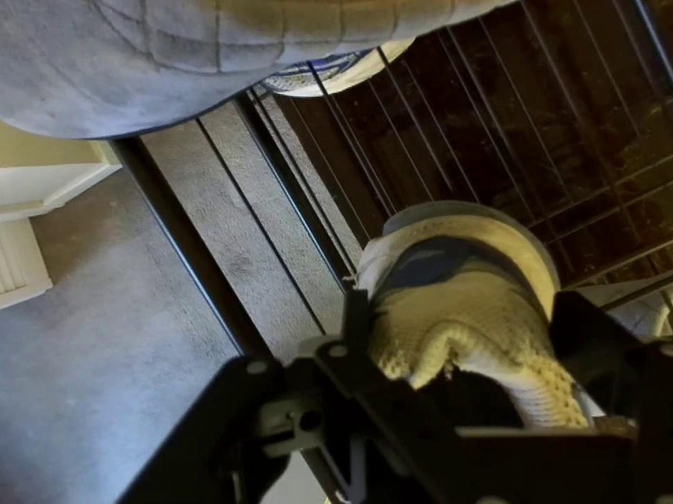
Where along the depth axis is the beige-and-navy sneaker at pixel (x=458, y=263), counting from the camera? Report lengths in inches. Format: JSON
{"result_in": 6.2}

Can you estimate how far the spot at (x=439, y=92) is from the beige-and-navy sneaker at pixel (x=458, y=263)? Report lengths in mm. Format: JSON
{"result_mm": 408}

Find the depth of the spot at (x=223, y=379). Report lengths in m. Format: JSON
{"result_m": 0.111}

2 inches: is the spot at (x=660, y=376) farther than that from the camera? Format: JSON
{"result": true}

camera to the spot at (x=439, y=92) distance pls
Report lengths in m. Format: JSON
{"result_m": 0.522}

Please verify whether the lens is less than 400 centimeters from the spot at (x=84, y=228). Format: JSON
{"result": true}

